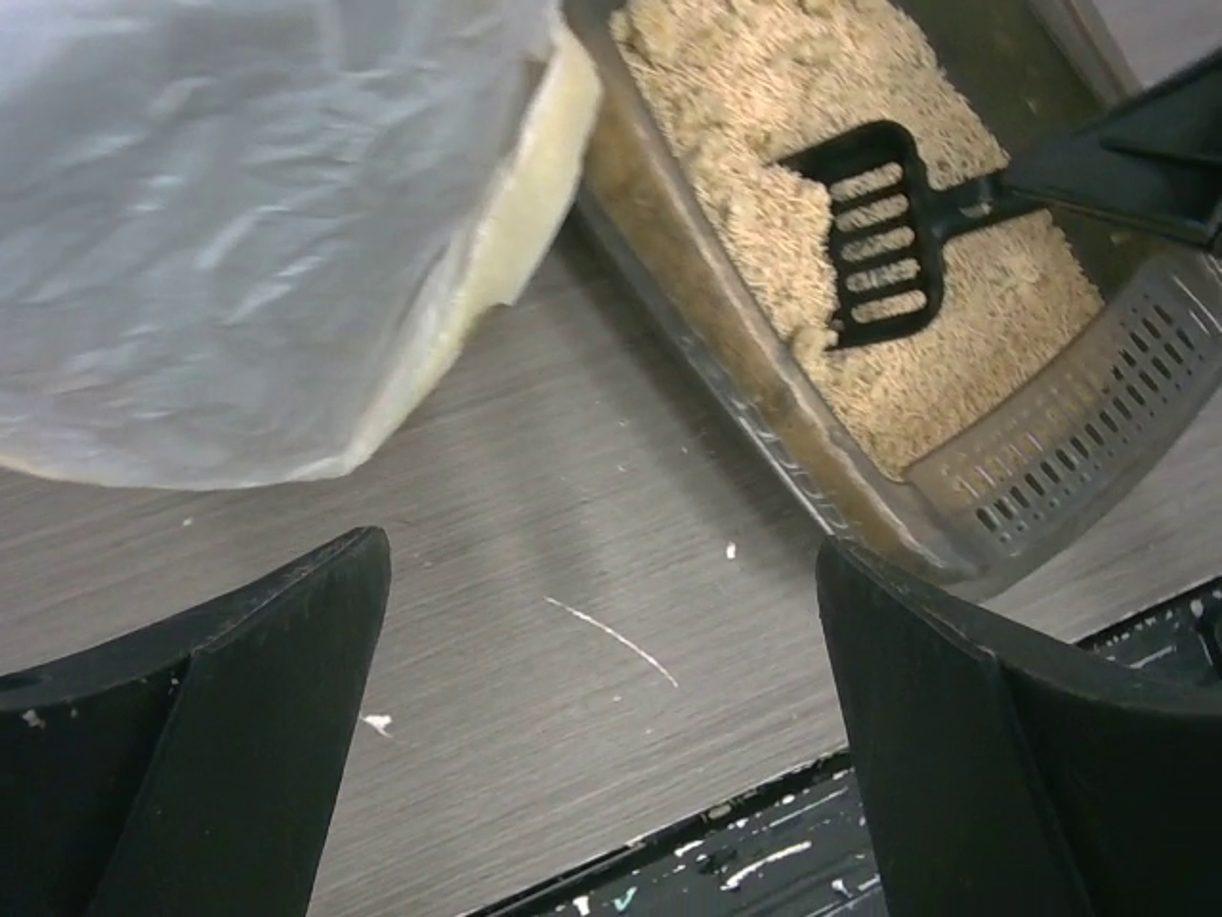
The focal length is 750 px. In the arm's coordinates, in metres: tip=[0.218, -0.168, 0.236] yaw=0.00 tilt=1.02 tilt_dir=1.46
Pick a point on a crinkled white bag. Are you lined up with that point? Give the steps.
Crinkled white bag: at (270, 205)
Where the gripper would land if it went straight down: (519, 556)
Offset right in the picture ≈ -0.063 m
Offset up in the picture ≈ 0.060 m
Picture right, in the arm's axes = (cos(yaw), sin(yaw)) = (cos(0.00), sin(0.00)) = (1.000, 0.000)
Picture up, in the arm's axes = (-sin(yaw), cos(yaw)) = (0.000, 1.000)
Move = offset right × picture right + offset up × picture up = -0.063 × (1.000, 0.000) + 0.060 × (0.000, 1.000) = (-0.063, 0.060) m
Target = tip + move = (0.218, -0.168) + (-0.063, 0.060) = (0.155, -0.108) m
Length of the move = √((-0.063)² + 0.060²) = 0.087 m
Lined up (within 0.02 m)? 0.087 ≥ 0.02, so no
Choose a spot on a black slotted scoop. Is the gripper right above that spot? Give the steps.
Black slotted scoop: at (1142, 167)
Where the gripper would land if it went straight down: (519, 556)
Offset right in the picture ≈ 0.212 m
Offset up in the picture ≈ 0.143 m
Picture right, in the arm's axes = (cos(yaw), sin(yaw)) = (cos(0.00), sin(0.00)) = (1.000, 0.000)
Picture up, in the arm's axes = (-sin(yaw), cos(yaw)) = (0.000, 1.000)
Move = offset right × picture right + offset up × picture up = 0.212 × (1.000, 0.000) + 0.143 × (0.000, 1.000) = (0.212, 0.143) m
Target = tip + move = (0.218, -0.168) + (0.212, 0.143) = (0.430, -0.025) m
Length of the move = √(0.212² + 0.143²) = 0.256 m
Lined up (within 0.02 m)? 0.256 ≥ 0.02, so no
